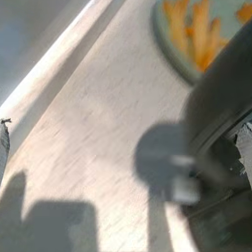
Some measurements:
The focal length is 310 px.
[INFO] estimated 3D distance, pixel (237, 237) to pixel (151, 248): 57mm
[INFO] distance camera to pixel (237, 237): 204mm
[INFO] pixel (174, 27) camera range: 338mm
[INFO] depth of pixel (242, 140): 128mm
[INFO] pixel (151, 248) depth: 219mm
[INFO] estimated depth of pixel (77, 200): 218mm
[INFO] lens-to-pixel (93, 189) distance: 226mm
